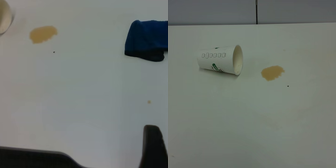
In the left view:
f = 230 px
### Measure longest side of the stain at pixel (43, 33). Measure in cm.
I'd put the stain at pixel (43, 33) at 7.4 cm.

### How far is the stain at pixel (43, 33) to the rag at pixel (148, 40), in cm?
It's about 27.6 cm.

